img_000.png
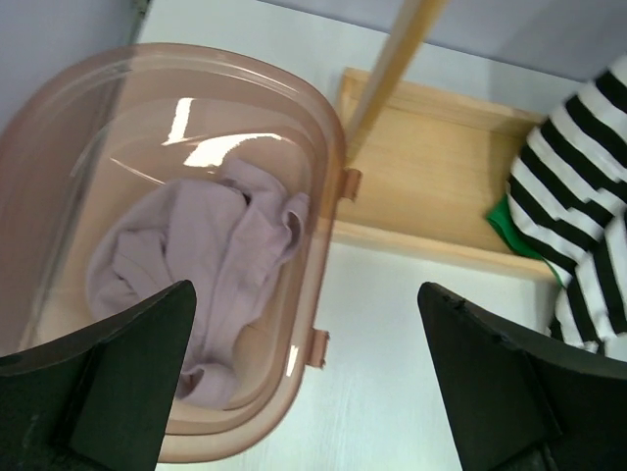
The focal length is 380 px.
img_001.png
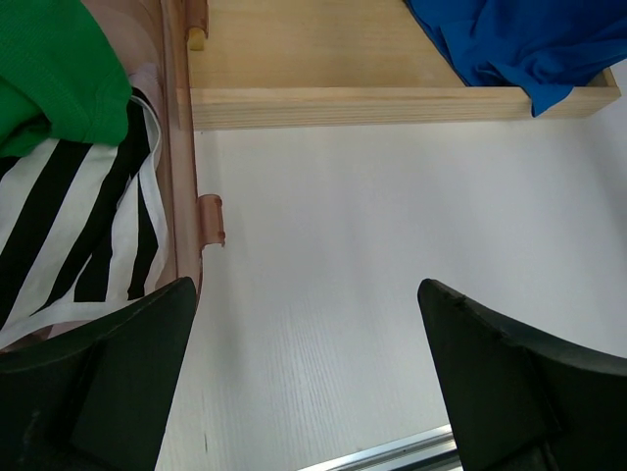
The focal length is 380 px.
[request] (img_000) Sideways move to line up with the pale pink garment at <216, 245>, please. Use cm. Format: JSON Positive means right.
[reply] {"right_cm": -11.3}
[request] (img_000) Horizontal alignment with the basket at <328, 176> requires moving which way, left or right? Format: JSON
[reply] {"result": "right"}
